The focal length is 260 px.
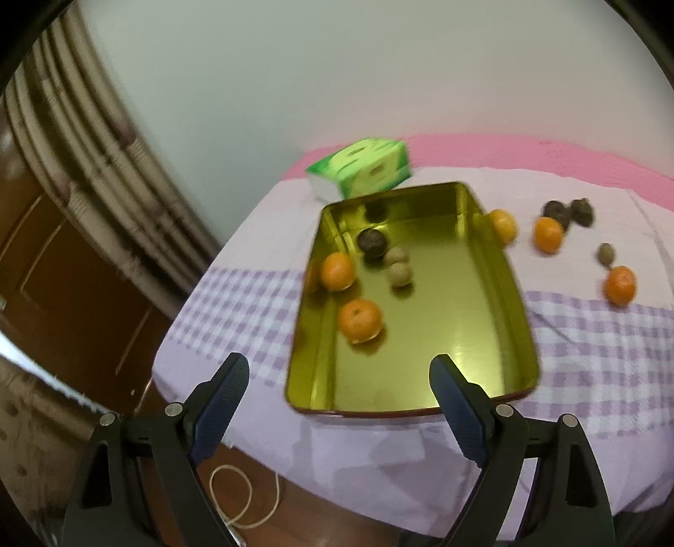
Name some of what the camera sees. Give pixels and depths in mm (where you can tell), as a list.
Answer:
- white cord [247, 493]
- green tissue box [367, 168]: 330 mm
- gold tray [514, 295]: 165 mm
- dark fruit [372, 242]: 278 mm
- small brown fruit [605, 253]

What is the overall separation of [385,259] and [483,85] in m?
0.426

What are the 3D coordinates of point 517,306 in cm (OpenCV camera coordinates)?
(13.5, 1.6, 16.0)

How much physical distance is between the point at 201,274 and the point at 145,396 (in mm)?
704

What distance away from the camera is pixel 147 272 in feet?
2.773

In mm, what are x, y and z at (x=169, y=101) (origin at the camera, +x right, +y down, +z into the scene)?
(-544, -591, 542)

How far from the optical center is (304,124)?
54.3cm

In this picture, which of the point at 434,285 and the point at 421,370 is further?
the point at 434,285

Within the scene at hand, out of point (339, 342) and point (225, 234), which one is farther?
point (225, 234)

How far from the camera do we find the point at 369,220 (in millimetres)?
318

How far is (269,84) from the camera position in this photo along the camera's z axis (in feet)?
1.528

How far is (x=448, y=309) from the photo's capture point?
0.728ft

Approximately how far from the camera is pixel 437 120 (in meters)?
0.429

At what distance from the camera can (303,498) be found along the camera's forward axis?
1.771 feet

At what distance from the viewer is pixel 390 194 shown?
28.7 cm

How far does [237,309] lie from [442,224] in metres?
0.277

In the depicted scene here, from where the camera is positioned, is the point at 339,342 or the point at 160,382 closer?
the point at 339,342
